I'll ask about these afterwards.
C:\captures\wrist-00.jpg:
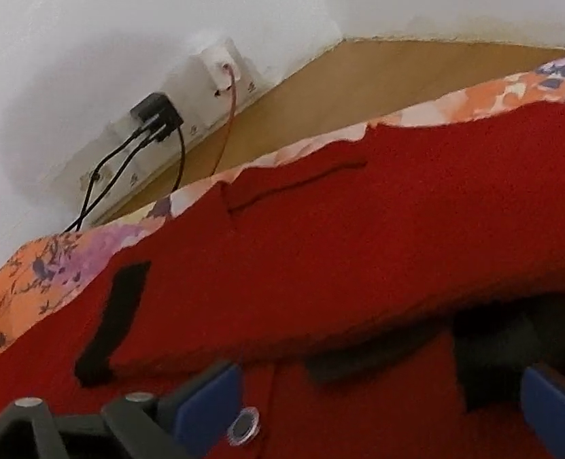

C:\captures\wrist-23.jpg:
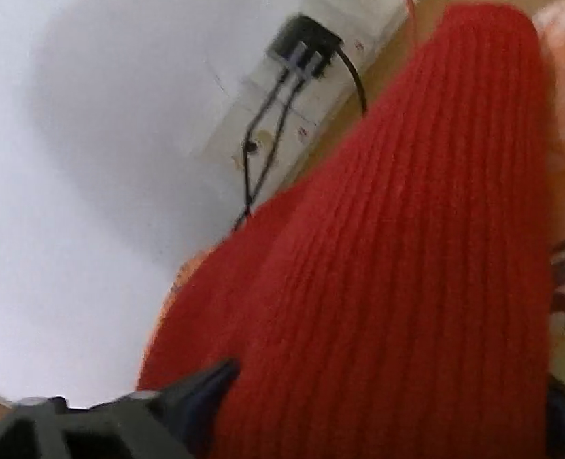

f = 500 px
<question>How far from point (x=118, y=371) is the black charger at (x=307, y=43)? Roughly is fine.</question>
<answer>About 38 centimetres.</answer>
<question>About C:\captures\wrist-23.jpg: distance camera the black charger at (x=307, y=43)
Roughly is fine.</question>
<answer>About 37 centimetres.</answer>
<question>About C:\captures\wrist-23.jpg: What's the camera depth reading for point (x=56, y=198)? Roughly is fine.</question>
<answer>About 45 centimetres.</answer>
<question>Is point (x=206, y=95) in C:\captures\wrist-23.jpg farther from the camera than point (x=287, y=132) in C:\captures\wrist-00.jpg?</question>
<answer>Nope.</answer>
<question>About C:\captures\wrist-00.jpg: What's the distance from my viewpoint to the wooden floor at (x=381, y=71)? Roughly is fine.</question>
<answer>About 55 centimetres.</answer>
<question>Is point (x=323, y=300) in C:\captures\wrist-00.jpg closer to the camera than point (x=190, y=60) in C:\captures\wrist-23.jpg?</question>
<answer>Yep.</answer>
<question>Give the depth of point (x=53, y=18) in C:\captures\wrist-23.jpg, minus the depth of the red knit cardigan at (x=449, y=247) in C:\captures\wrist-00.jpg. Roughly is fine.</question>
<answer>15 centimetres.</answer>
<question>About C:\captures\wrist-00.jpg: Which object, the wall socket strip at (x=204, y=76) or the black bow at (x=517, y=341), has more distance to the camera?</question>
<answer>The wall socket strip.</answer>
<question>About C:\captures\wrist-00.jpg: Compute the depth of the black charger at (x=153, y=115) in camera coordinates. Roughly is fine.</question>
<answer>About 54 centimetres.</answer>
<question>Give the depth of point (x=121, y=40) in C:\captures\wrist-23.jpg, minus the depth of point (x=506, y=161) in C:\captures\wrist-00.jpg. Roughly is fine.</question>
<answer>13 centimetres.</answer>
